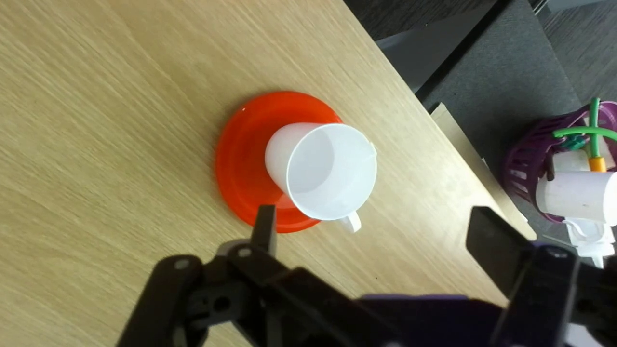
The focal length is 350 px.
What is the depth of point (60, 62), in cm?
26.4
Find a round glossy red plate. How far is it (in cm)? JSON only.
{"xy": [279, 109], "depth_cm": 31.9}
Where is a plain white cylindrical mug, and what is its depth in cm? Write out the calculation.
Location: (577, 195)
Opposite edges: (576, 217), (577, 171)
Span in pixels = sqrt((577 - 576)**2 + (217 - 171)**2) = 46 px
Physical span ~ 6.4 cm
Depth = focal length * physical span / span in pixels = 350 * 6.4 / 46 = 48.7 cm
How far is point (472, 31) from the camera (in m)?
0.585
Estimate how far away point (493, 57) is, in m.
0.576
